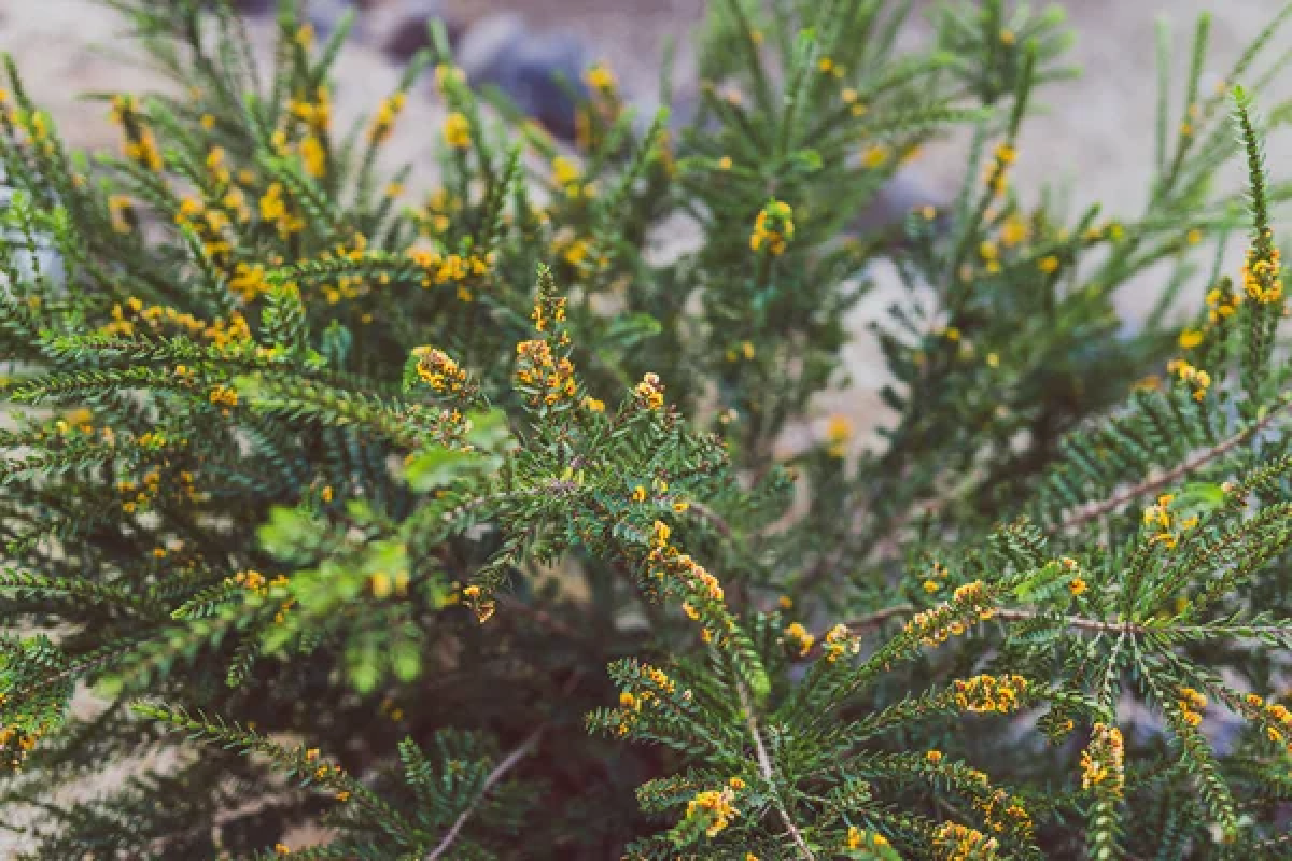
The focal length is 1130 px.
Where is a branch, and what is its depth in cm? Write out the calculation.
Position in the image: (1004, 618)
Opposite edges: (845, 623), (1146, 627)
Span in pixels = sqrt((1146 - 845)**2 + (627 - 623)**2) = 301 px
True span ~ 16.7 cm
Distance = focal length * true span / span in pixels = 1130 * 16.7 / 301 = 62.7 cm
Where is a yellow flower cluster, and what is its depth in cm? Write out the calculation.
Position in the image: (177, 321)
Opposite edges: (113, 315), (250, 332)
Span in pixels = sqrt((250 - 113)**2 + (332 - 315)**2) = 138 px
True span ~ 9.1 cm
Distance = focal length * true span / span in pixels = 1130 * 9.1 / 138 = 74.5 cm
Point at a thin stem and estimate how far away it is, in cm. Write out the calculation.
Position in the image: (1170, 474)
Opposite edges: (1056, 530), (1290, 403)
Span in pixels = sqrt((1290 - 1056)**2 + (530 - 403)**2) = 266 px
True span ~ 18.9 cm
Distance = focal length * true span / span in pixels = 1130 * 18.9 / 266 = 80.3 cm
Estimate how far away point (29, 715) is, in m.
0.59
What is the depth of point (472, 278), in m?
0.77
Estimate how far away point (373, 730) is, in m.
0.87
